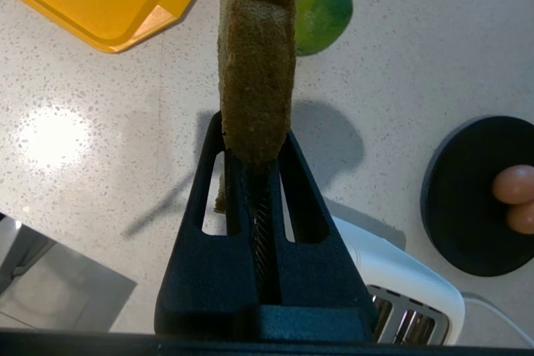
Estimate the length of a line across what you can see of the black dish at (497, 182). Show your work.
Real size: about 20.3 cm
Opposite edges: (463, 271), (522, 120)
Size in pixels = sqrt((522 - 463)^2 + (271 - 120)^2) = 162 px
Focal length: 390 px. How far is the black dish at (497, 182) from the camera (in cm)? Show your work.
Distance = focal length * real size / size in pixels = 390 * 20.3 / 162 = 48.9 cm
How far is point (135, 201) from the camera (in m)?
0.41
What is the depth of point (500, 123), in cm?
48.0
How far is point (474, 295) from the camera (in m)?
0.50
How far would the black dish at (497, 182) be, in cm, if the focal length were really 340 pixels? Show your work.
Distance = focal length * real size / size in pixels = 340 * 20.3 / 162 = 42.6 cm
